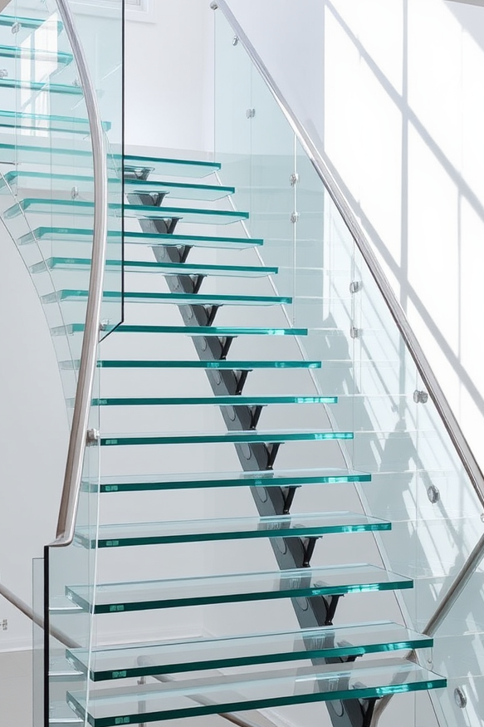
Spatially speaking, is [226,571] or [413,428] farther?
[226,571]

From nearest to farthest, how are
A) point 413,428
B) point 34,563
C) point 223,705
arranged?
point 34,563
point 223,705
point 413,428

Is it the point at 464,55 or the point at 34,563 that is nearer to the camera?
the point at 34,563

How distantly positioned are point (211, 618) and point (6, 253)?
298 centimetres

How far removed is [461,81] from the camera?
4.72 meters

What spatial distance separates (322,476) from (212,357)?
1151mm

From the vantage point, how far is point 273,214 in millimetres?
5905

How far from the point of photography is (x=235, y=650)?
3863 mm

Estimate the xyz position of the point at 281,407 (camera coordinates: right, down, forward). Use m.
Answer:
(0.22, 0.25, 6.41)

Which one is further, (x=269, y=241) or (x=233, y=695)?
(x=269, y=241)

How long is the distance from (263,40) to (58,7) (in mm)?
2608

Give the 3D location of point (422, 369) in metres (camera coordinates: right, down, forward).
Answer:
(0.68, 0.02, 4.29)

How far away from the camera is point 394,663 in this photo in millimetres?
4097

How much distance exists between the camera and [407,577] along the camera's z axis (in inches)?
172

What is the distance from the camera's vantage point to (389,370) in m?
4.59

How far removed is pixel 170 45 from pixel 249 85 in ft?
9.25

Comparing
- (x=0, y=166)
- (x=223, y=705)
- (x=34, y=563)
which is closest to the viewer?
(x=34, y=563)

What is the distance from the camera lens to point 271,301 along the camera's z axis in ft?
18.0

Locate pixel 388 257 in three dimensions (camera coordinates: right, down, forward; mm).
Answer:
(695, -505, 5404)

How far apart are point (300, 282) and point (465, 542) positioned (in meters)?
1.95

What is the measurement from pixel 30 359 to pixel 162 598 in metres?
4.60

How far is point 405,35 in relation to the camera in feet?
17.2

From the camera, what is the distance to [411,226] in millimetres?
5172
